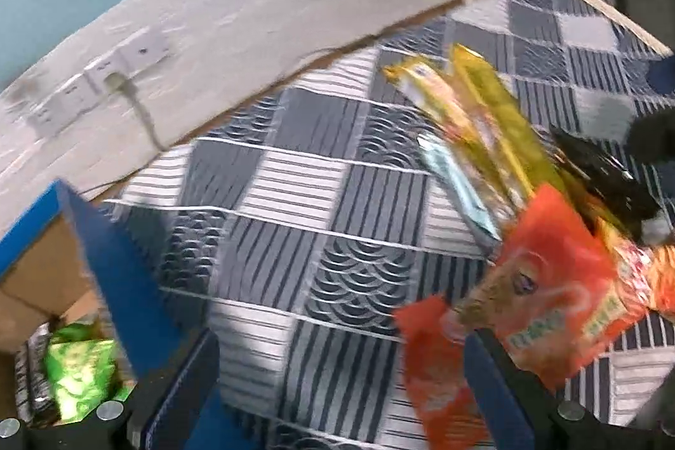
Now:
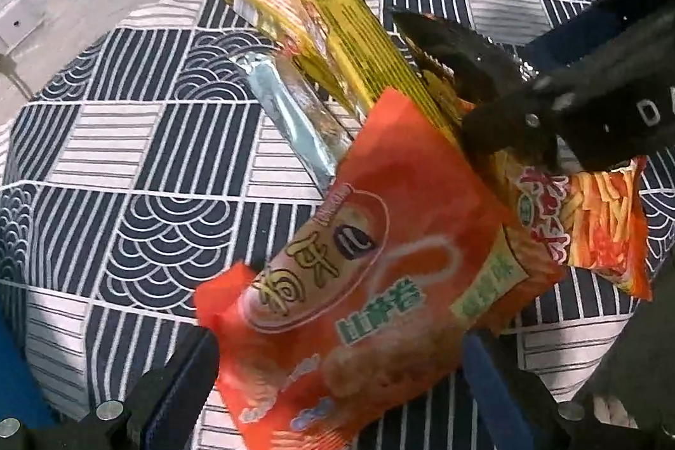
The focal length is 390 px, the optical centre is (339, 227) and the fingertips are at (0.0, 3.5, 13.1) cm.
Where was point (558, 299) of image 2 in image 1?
[637, 332]
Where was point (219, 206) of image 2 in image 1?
[401, 252]
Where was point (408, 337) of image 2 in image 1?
[554, 348]
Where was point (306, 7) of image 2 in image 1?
[479, 108]
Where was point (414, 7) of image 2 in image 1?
[539, 104]
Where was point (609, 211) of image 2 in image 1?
[674, 272]
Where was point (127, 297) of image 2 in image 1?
[329, 315]
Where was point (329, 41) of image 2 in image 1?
[500, 140]
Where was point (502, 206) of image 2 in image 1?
[612, 266]
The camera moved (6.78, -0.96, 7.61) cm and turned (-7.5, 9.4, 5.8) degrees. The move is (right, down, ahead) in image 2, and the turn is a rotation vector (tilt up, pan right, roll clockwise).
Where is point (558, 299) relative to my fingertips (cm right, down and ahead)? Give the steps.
In image 1: (637, 332)
Lens distortion: too large to triangulate
Estimated depth ≈ 16.5 cm
Right of the camera ≈ 10.6 cm
Down from the camera ≈ 3.5 cm
Offset = (right, down, depth) - fingertips = (10.6, 3.5, 16.5) - (0.0, 3.5, 13.1) = (10.6, 0.0, 3.4) cm
Would closing now pinch that exact spot? no
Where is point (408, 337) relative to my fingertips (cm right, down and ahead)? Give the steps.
In image 1: (554, 348)
Lens distortion: too large to triangulate
Estimated depth ≈ 13.5 cm
Right of the camera ≈ 2.5 cm
Down from the camera ≈ 4.0 cm
Offset = (right, down, depth) - fingertips = (2.5, 4.0, 13.5) - (0.0, 3.5, 13.1) = (2.5, 0.5, 0.4) cm
Would closing now pinch that exact spot? maybe
